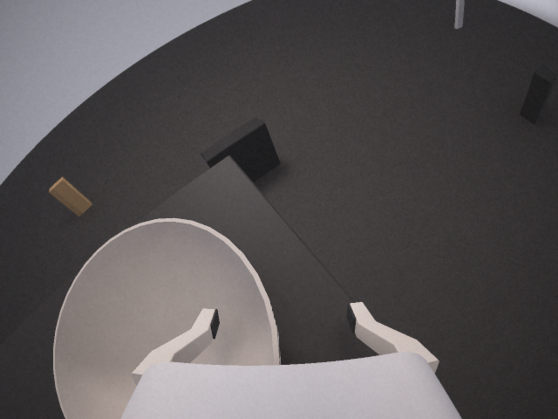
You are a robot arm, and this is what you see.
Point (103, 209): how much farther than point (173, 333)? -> 1499 mm.
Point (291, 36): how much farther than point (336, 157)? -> 961 mm.
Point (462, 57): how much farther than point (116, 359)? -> 1469 mm.
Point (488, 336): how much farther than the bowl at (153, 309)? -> 557 mm.
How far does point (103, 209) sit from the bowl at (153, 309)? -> 1856 mm.
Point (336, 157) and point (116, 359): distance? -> 1359 mm.
